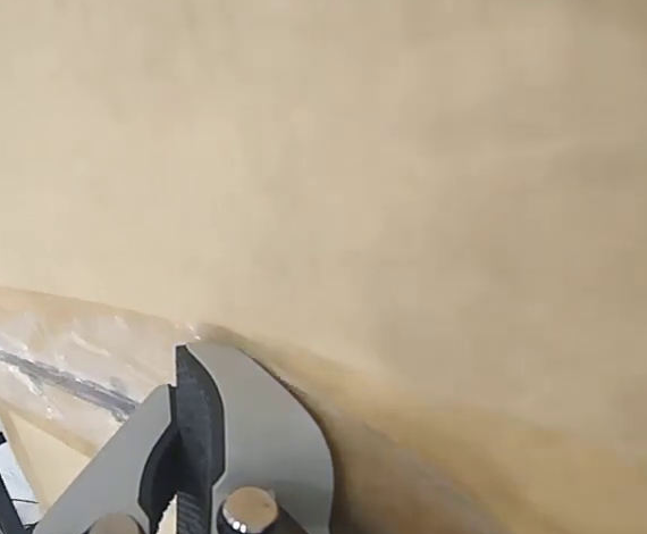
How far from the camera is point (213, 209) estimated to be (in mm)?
98

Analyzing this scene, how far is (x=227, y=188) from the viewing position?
0.094m

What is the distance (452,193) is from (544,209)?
1.0cm

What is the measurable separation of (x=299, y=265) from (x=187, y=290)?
34 mm

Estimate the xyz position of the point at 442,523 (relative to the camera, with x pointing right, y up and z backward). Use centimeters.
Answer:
(1.9, -4.2, -8.7)

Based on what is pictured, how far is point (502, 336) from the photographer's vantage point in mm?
71

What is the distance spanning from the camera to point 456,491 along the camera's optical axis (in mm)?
84

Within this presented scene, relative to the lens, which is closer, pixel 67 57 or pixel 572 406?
pixel 572 406

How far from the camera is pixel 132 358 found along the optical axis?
139 mm

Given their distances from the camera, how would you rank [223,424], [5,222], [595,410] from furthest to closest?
[5,222], [223,424], [595,410]

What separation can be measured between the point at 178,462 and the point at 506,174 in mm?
78

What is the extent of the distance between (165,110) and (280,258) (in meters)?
0.034

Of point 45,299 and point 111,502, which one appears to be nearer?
point 111,502

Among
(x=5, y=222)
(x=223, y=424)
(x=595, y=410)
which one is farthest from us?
(x=5, y=222)

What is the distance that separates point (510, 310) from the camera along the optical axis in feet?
0.228

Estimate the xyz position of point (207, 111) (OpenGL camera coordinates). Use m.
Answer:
(-0.019, 0.024, -0.091)

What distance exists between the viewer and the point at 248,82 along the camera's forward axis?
8.3 cm

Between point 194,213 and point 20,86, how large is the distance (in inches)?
2.45

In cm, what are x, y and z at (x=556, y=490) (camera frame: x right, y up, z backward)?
(3.0, -2.9, -7.3)

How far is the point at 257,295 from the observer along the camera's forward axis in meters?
0.099

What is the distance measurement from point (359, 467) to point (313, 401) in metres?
0.014

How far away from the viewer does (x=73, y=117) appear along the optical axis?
115 mm

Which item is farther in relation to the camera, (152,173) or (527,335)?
(152,173)
